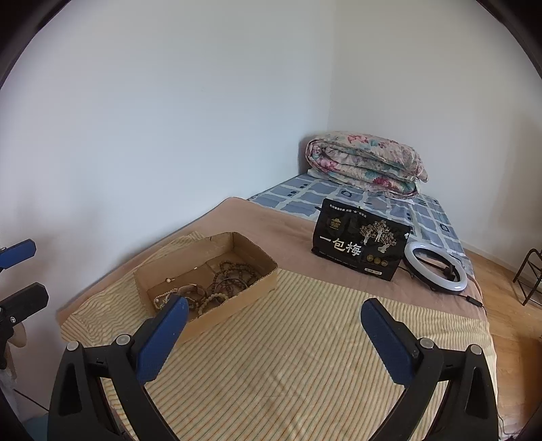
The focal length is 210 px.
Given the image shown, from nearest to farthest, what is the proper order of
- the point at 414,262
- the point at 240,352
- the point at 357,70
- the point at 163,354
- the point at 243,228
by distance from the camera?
the point at 163,354 → the point at 240,352 → the point at 414,262 → the point at 243,228 → the point at 357,70

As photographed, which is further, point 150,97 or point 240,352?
point 150,97

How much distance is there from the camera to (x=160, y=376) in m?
0.242

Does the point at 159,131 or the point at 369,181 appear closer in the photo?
the point at 159,131

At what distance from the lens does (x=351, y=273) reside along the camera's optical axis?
492mm

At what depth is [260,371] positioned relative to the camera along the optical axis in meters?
0.276

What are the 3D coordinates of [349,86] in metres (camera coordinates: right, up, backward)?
(0.600, 1.157, -1.236)

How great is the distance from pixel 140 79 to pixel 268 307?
610mm

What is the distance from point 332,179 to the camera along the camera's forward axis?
46.83 inches

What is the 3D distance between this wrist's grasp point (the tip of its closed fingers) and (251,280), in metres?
0.321

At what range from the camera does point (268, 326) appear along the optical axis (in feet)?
1.161

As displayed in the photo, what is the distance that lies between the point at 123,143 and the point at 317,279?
572mm

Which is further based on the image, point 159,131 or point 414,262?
point 414,262

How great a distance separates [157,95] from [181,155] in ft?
0.655

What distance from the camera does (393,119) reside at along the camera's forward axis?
119.0cm

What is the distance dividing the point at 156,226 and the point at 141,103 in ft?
1.142

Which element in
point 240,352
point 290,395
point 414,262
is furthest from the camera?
point 414,262

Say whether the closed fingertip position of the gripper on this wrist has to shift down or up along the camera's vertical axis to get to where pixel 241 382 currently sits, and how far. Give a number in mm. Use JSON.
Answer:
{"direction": "down", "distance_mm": 187}

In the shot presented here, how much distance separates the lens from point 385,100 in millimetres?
1152

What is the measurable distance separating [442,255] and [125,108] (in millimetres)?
1038

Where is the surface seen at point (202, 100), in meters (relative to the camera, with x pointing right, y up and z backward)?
(-0.214, 0.411, -0.513)

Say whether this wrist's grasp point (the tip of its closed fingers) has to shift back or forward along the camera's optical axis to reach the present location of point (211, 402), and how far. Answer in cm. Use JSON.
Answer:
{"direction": "forward", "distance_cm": 9.3}

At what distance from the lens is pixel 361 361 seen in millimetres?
287

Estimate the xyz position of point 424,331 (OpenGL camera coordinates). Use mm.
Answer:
(324, -203, -321)

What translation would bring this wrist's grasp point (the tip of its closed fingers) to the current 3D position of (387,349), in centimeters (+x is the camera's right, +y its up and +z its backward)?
(4.9, -1.3, 5.9)

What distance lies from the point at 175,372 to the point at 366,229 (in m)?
0.498

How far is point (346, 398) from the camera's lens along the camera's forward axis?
0.233 m
